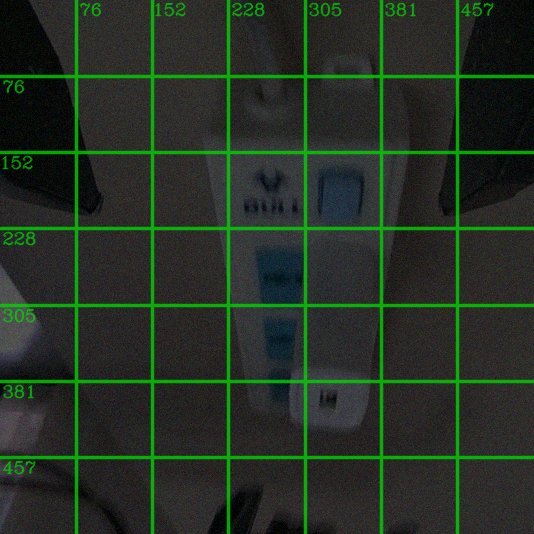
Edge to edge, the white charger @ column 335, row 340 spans 2.2cm.
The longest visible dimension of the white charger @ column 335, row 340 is 5.5cm.
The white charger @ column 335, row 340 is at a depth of 14.0cm.
